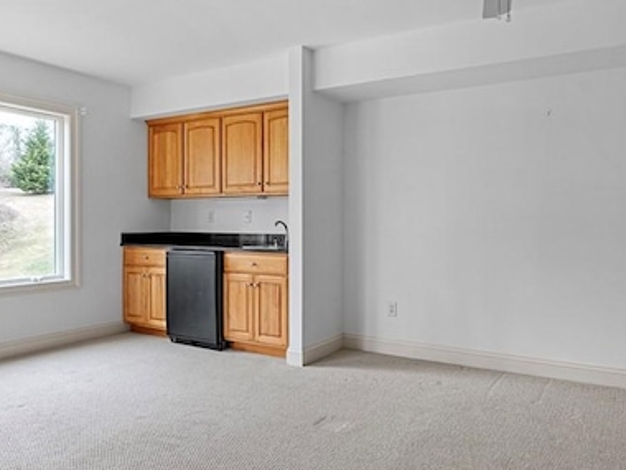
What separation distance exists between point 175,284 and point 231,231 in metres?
0.83

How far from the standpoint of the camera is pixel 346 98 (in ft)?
14.9

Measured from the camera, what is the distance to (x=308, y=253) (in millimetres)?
4329

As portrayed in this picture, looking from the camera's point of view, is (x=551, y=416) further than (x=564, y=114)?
No

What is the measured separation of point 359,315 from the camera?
4.75 metres

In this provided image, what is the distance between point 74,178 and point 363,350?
307 cm

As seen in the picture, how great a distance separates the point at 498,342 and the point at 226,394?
2085 mm

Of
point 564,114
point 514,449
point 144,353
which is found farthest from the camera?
point 144,353

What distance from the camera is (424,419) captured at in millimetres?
3101

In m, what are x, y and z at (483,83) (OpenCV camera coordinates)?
(1.31, -1.17, 4.03)

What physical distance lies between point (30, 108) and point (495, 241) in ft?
13.4

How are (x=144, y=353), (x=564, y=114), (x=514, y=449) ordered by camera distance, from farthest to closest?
(x=144, y=353) → (x=564, y=114) → (x=514, y=449)

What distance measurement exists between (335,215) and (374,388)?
1588 mm

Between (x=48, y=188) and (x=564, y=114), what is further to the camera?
(x=48, y=188)

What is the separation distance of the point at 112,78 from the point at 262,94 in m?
1.63

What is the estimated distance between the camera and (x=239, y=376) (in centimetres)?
398

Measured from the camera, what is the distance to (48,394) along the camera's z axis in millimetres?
3583

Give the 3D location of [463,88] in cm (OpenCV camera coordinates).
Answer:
(119, -116, 416)

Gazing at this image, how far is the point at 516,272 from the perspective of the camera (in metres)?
4.01

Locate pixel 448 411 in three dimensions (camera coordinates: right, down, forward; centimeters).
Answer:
(82, 107, 323)

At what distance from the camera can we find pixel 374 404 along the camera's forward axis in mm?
3358

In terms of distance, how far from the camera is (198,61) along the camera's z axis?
15.2ft

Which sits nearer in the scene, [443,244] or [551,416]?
[551,416]
